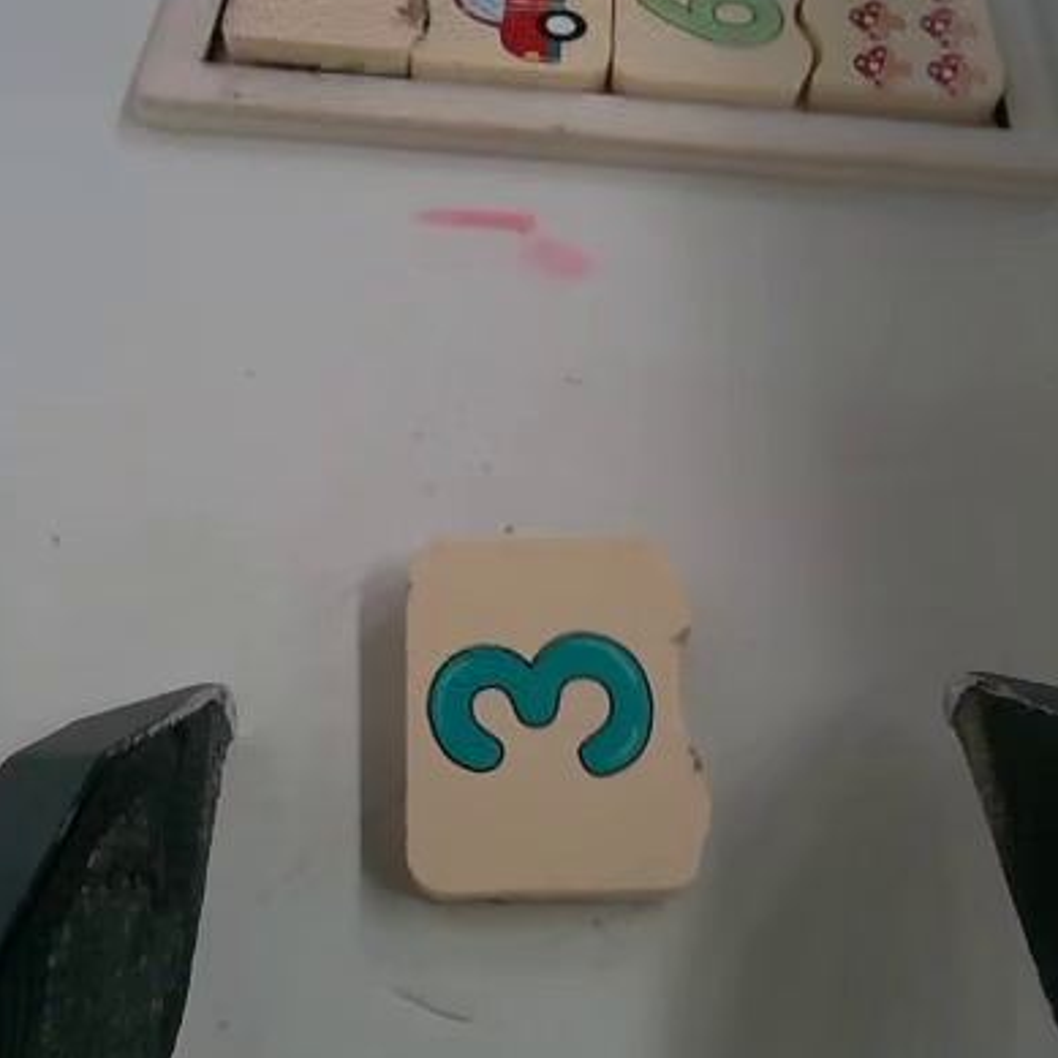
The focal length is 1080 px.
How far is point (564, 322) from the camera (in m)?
0.130
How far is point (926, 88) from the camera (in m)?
0.148
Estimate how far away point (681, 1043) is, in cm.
9.2
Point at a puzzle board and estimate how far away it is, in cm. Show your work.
Pixel: (771, 63)
Edges: (137, 73), (1048, 73)
Apparent span = 1048 - 137 = 911 px
Actual span ≈ 13.1 cm
Distance = focal length · actual span / apparent span = 1080 · 13.1 / 911 = 15.5 cm
